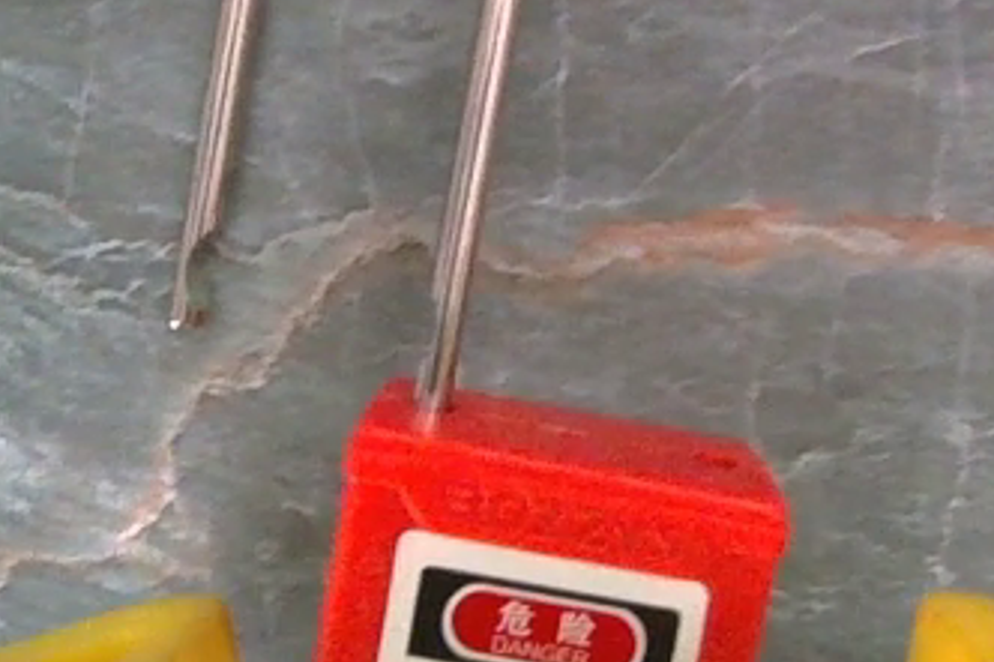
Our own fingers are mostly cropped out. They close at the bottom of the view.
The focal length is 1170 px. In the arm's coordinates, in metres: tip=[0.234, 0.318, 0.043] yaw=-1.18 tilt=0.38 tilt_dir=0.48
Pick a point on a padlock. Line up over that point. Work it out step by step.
Padlock: at (537, 537)
Where the gripper would land: (575, 627)
Gap right in the picture: about -0.003 m
Gap up in the picture: about 0.008 m
Picture right, in the arm's axes = (cos(yaw), sin(yaw)) = (cos(-1.18), sin(-1.18)) = (0.381, -0.925)
Picture up, in the arm's axes = (-sin(yaw), cos(yaw)) = (0.925, 0.381)
Move = gap right * picture right + gap up * picture up = -0.003 * (0.381, -0.925) + 0.008 * (0.925, 0.381) = (0.006, 0.006) m
Target = tip + move = (0.234, 0.318) + (0.006, 0.006) = (0.240, 0.324) m
Length of the move = sqrt(0.006^2 + 0.006^2) = 0.008 m
Already lined up (within 0.02 m)? 0.008 < 0.02, so yes
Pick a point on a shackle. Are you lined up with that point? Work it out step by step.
Shackle: at (474, 100)
Where the gripper would land: (575, 627)
Gap right in the picture: about -0.011 m
Gap up in the picture: about 0.044 m
Picture right, in the arm's axes = (cos(yaw), sin(yaw)) = (cos(-1.18), sin(-1.18)) = (0.381, -0.925)
Picture up, in the arm's axes = (-sin(yaw), cos(yaw)) = (0.925, 0.381)
Move = gap right * picture right + gap up * picture up = -0.011 * (0.381, -0.925) + 0.044 * (0.925, 0.381) = (0.037, 0.027) m
Target = tip + move = (0.234, 0.318) + (0.037, 0.027) = (0.271, 0.345) m
Length of the move = sqrt(0.037^2 + 0.027^2) = 0.046 m
Lined up (within 0.02 m)? 0.046 >= 0.02, so no
